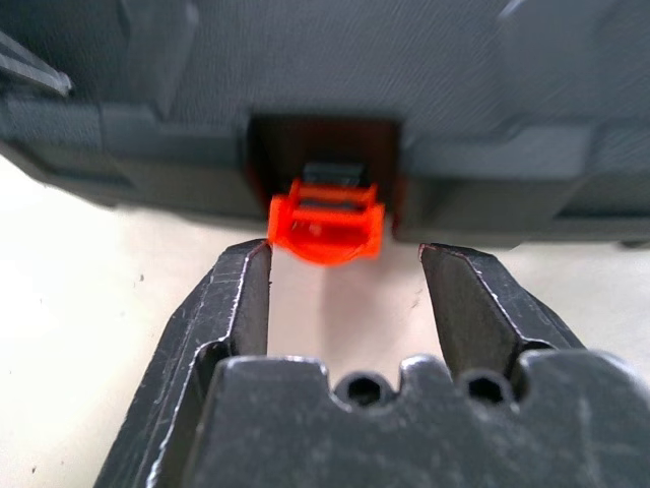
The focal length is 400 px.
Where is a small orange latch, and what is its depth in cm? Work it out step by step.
Position in the image: (330, 226)
Edge pixels: (270, 219), (382, 227)
Apparent size = √((382 - 270)² + (227 - 219)²) = 112 px
Physical size ≈ 2.7 cm
Depth = focal length × physical size / apparent size = 400 × 2.7 / 112 = 9.6 cm
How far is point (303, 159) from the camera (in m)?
0.10
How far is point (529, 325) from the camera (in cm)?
6.6
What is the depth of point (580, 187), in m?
0.07
